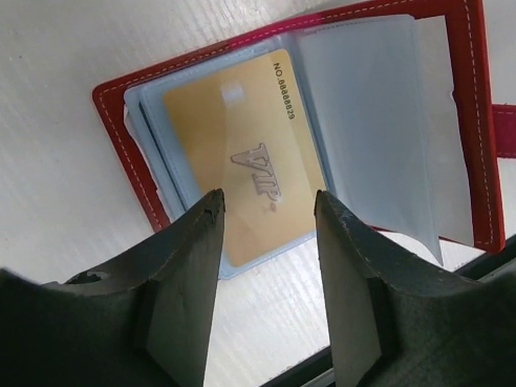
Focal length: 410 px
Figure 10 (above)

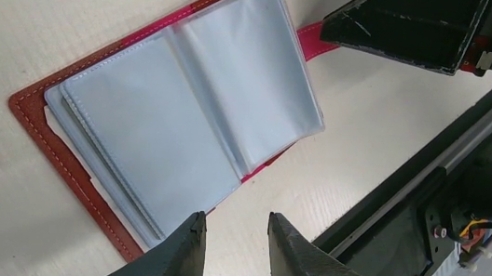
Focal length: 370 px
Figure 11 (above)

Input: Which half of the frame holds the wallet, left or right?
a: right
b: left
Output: b
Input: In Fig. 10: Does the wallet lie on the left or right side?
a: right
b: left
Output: a
